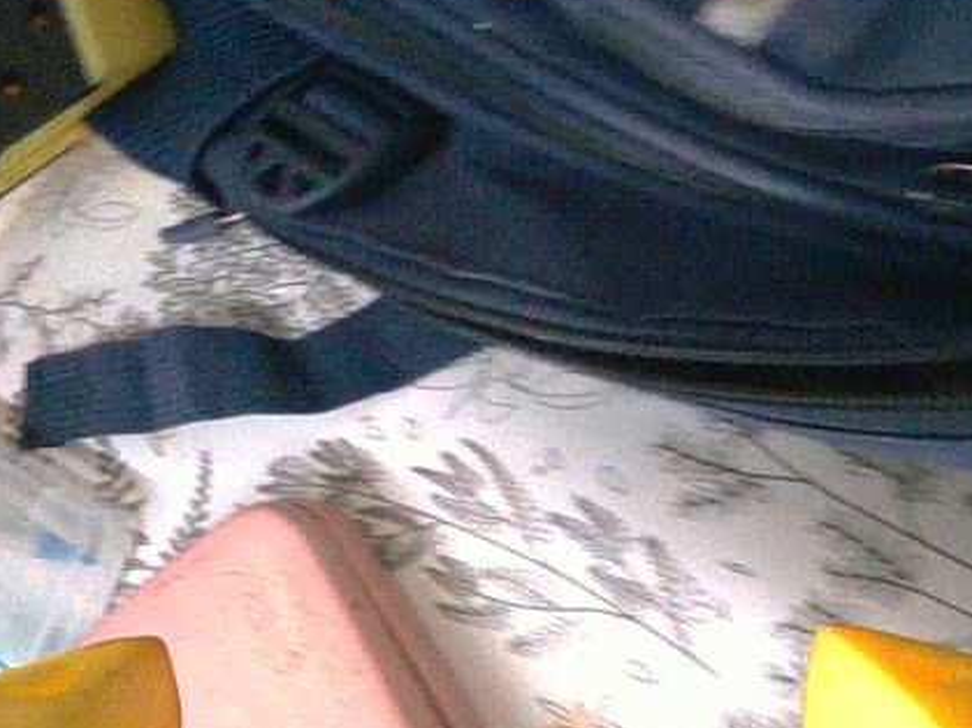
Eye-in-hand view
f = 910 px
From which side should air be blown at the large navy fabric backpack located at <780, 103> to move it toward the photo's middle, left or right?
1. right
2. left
1

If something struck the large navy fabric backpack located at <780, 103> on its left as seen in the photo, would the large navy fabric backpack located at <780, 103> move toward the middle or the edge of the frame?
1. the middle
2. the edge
2

